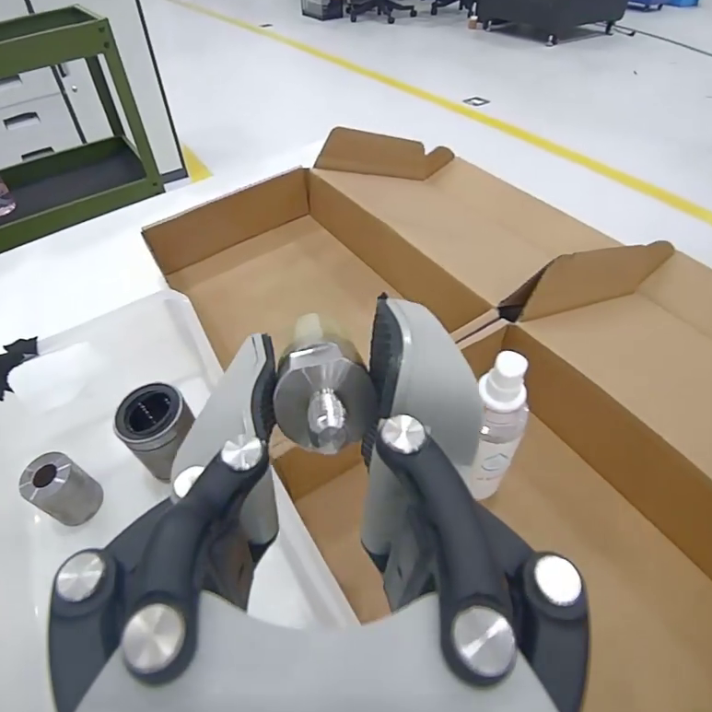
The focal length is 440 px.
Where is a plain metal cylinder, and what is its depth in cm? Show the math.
Pixel: (59, 488)
Edges: (30, 463), (91, 517)
Size in pixels = √((91 - 30)² + (517 - 463)²) = 81 px
Physical size ≈ 6.0 cm
Distance from the camera = focal length × physical size / size in pixels = 440 × 6.0 / 81 = 32.6 cm
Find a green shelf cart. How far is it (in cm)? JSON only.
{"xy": [54, 185], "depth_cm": 109.2}
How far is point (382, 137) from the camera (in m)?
0.565
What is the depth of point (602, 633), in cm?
25.4
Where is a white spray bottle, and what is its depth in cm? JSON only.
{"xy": [497, 429], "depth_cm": 24.7}
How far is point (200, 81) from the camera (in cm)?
285.1
